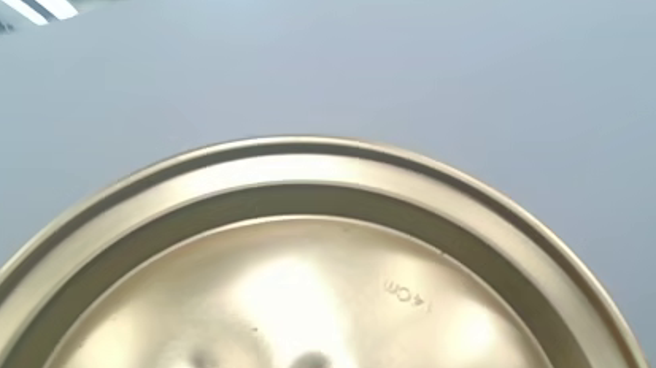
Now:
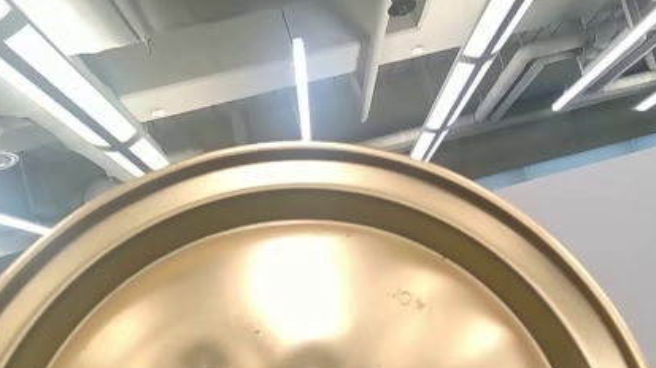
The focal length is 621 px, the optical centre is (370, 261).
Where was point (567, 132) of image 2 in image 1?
out of view
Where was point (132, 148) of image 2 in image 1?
out of view
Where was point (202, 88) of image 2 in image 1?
out of view
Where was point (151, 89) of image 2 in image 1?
out of view
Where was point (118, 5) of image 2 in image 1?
out of view
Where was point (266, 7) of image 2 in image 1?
out of view
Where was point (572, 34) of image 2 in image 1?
out of view
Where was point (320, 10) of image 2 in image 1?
out of view
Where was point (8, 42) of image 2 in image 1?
out of view
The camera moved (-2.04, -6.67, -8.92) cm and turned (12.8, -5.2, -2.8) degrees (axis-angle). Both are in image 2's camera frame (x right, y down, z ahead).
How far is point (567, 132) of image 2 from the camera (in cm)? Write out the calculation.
Match in image 1: out of view, so can't triangulate
Depth by eye ~ 510.1 cm
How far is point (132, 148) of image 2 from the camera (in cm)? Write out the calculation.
Match in image 1: out of view, so can't triangulate
Depth by eye ~ 324.4 cm
